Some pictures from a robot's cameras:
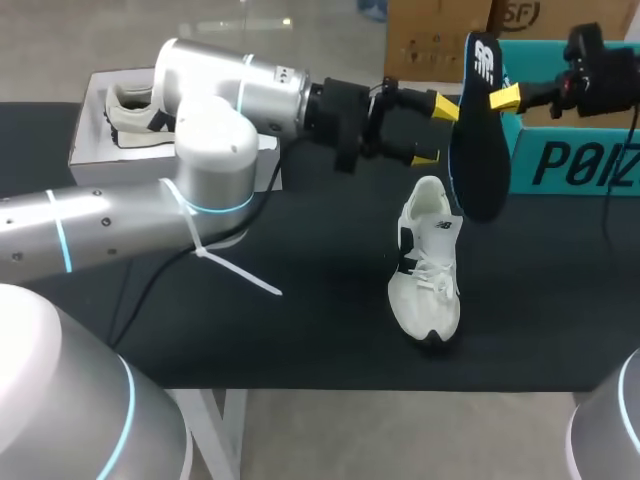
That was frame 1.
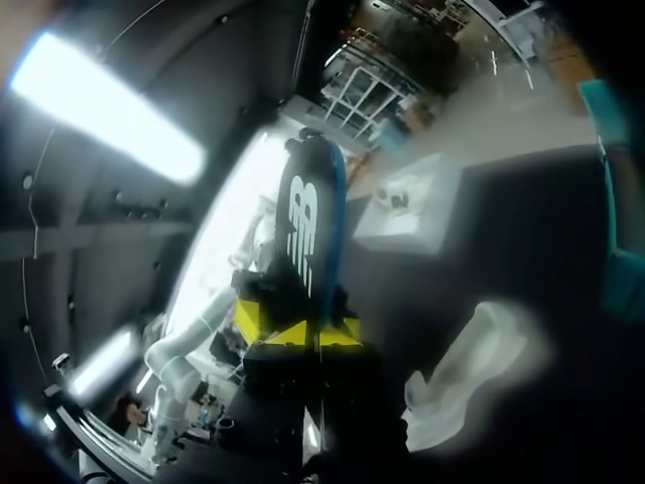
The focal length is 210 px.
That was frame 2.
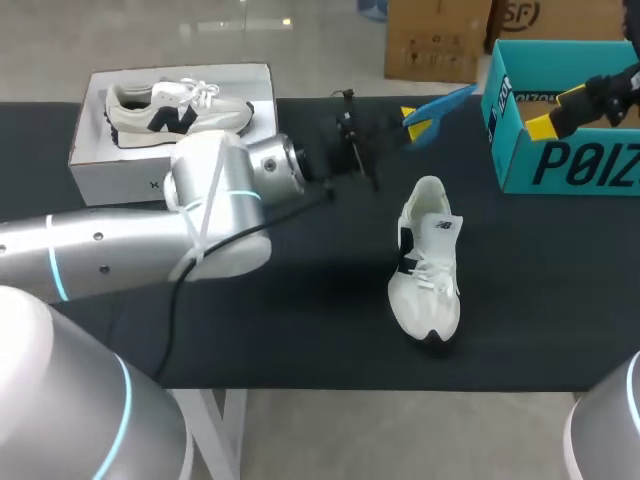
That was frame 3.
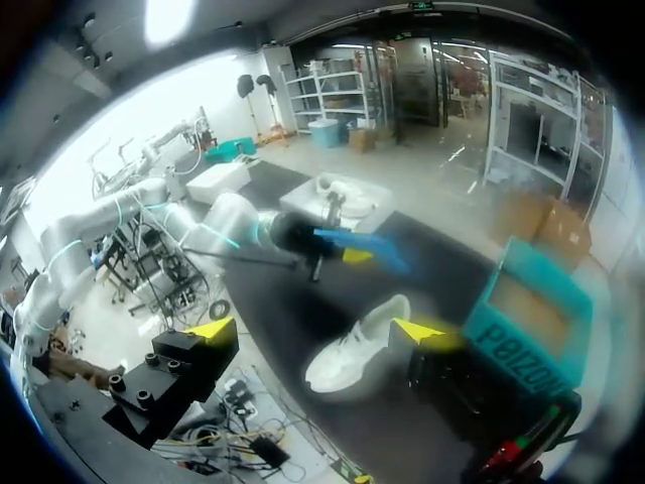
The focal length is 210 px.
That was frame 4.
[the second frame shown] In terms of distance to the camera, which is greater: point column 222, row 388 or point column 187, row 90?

point column 222, row 388

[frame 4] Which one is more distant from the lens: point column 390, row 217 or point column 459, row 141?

point column 459, row 141

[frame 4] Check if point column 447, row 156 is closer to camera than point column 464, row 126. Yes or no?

yes

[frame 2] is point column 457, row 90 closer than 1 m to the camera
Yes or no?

no

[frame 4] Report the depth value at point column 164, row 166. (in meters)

roughly 3.12 m

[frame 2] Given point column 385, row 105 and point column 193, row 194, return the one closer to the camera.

point column 385, row 105

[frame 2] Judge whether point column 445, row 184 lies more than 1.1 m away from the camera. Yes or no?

no

